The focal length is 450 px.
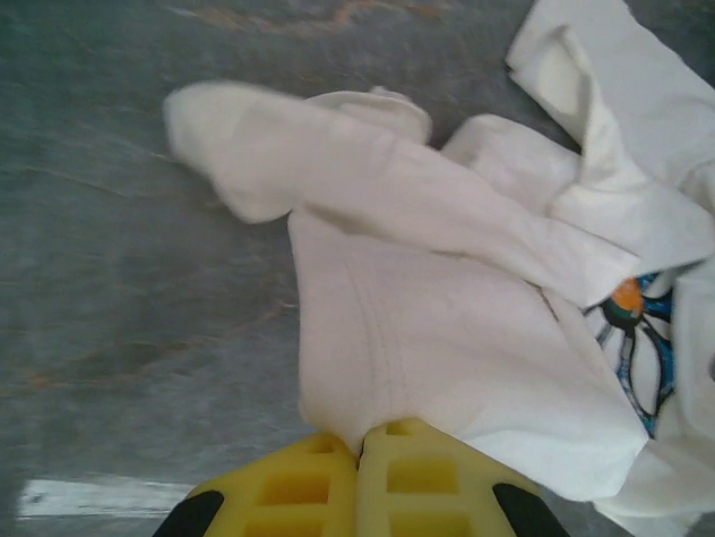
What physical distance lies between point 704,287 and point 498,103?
0.25 metres

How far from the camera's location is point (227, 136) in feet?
0.71

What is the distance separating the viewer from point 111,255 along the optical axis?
222mm

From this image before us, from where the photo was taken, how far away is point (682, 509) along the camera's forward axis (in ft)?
1.11

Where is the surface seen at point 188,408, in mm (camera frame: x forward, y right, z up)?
(237, -91, -75)

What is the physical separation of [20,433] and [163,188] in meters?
0.14

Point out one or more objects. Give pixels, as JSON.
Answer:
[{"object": "white cloth", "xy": [449, 338]}]

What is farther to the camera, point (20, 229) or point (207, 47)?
point (207, 47)

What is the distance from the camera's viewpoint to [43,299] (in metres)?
0.21

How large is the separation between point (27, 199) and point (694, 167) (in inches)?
19.03

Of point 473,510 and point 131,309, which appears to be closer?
point 473,510

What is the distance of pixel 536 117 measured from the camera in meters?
0.34

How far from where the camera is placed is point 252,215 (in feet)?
0.79

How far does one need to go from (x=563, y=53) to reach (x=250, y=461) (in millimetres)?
333

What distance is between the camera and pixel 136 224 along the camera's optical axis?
0.23 m

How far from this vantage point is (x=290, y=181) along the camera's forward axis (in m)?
0.22

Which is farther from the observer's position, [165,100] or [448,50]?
[448,50]

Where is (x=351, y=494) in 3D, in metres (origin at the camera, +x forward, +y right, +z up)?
(0.062, -0.001, -0.032)
